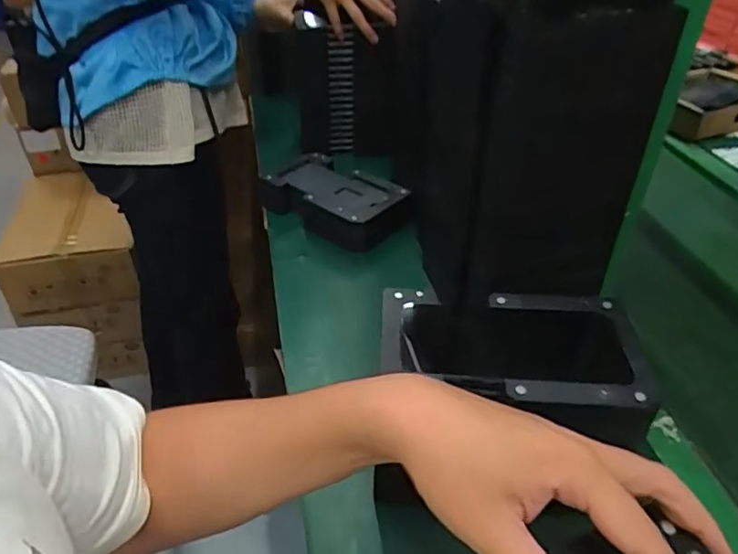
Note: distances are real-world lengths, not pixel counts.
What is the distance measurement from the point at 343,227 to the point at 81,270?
2.725ft

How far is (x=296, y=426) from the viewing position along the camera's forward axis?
1.074ft

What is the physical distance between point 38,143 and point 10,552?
4.872 ft

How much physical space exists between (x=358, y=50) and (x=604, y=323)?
1.904ft

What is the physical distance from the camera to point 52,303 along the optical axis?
131.2 centimetres

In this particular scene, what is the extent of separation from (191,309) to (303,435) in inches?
36.91

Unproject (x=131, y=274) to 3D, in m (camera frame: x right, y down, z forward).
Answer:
(-0.565, -0.005, 1.341)

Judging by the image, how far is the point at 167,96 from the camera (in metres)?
0.762

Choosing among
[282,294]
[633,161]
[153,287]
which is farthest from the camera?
[153,287]

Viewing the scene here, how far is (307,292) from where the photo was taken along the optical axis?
721 millimetres

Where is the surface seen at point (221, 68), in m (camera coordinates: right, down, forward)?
(-0.224, -0.316, 0.861)

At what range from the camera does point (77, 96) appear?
29.57 inches

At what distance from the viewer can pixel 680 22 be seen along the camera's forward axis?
416mm

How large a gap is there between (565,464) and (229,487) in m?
0.200

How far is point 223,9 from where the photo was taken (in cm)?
79.9

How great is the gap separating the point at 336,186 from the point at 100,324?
0.917 meters

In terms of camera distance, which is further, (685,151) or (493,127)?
(685,151)

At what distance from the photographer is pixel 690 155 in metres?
0.963

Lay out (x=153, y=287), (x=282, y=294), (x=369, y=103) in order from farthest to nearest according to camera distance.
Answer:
(x=153, y=287) > (x=369, y=103) > (x=282, y=294)

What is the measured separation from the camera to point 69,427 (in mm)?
311

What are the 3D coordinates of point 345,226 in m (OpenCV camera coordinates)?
(-0.031, -0.065, 0.736)

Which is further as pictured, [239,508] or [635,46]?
[635,46]
